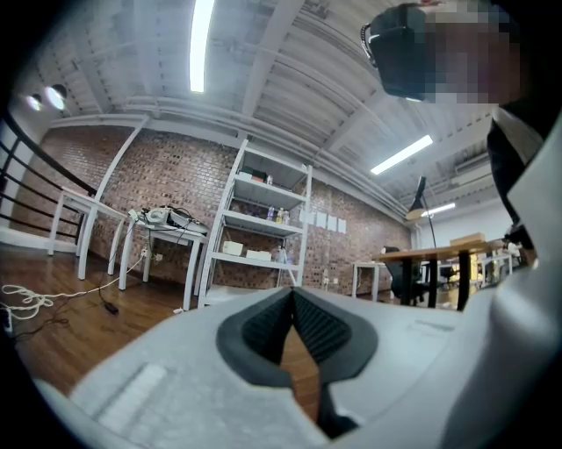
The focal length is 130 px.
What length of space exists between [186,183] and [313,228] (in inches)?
83.27

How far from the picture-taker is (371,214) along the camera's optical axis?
3.059 metres

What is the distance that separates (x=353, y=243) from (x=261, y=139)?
8.993 ft

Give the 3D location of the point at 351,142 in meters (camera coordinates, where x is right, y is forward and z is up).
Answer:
(1.309, 2.135, 1.544)

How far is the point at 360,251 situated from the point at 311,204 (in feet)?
5.002

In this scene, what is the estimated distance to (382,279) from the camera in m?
2.625

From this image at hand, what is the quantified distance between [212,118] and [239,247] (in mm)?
2085

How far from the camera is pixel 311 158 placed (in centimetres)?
224.2

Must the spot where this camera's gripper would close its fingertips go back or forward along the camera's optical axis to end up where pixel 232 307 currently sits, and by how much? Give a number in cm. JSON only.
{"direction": "back", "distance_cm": 4.0}

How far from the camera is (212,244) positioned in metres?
1.092

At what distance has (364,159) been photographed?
7.974 ft

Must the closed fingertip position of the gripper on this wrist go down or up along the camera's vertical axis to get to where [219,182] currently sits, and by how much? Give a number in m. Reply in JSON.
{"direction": "up", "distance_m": 0.652}

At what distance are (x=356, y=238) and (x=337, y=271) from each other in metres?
0.867

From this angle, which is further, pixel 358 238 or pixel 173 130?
pixel 358 238

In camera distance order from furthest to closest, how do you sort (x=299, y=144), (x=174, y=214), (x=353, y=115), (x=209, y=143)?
1. (x=299, y=144)
2. (x=209, y=143)
3. (x=353, y=115)
4. (x=174, y=214)

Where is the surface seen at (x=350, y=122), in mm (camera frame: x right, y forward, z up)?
(1053, 1633, 1573)

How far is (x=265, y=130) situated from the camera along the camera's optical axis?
77.79 inches

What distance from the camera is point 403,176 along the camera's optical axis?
2.557 metres

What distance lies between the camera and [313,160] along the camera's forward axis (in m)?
2.269

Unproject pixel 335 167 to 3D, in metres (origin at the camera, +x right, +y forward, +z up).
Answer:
(0.967, 2.268, 1.031)

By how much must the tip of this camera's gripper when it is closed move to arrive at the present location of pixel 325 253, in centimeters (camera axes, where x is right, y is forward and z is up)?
(73.2, 211.4, -48.5)

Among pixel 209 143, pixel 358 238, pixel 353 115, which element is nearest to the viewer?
pixel 353 115

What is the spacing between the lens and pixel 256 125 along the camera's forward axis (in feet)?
6.195

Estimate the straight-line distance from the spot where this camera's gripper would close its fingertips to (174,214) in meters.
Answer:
1.361

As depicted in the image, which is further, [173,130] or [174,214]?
[173,130]

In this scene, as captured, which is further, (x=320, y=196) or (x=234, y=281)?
(x=320, y=196)

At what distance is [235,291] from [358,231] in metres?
2.653
